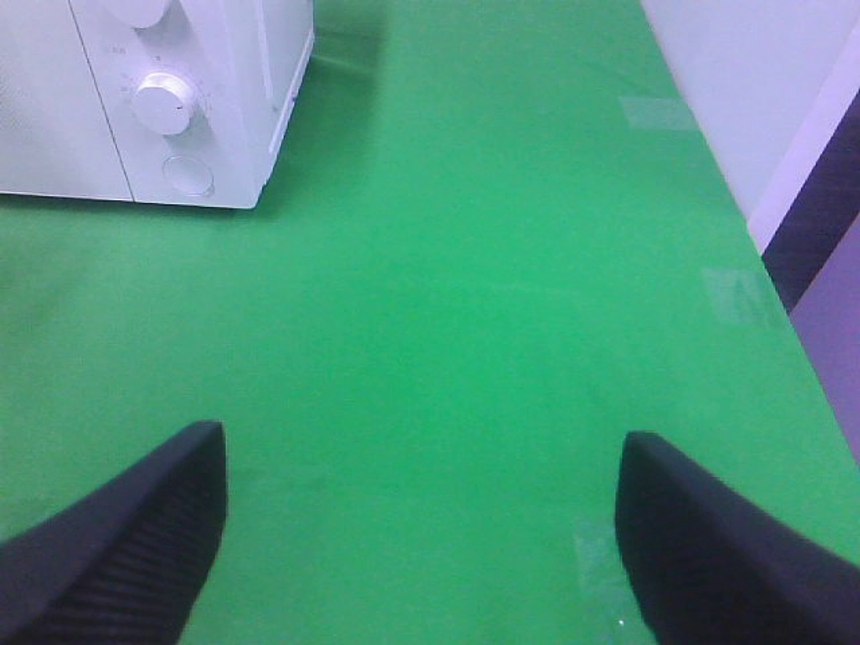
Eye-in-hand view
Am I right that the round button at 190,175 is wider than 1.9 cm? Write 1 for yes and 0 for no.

1

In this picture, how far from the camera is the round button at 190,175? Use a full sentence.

The camera is separated from the round button at 190,175 by 0.487 m.

